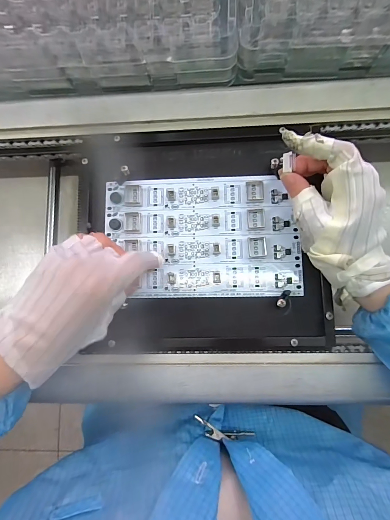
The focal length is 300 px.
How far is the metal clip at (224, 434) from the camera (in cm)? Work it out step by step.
Endpoints: (193, 417), (255, 436)
Actual size ≈ 6.6 cm
Size in the image = √((255 − 193)² + (436 − 417)²) = 65 px
Distance from the camera = focal length × actual size ÷ size in the image = 300 × 6.6 ÷ 65 = 30.5 cm
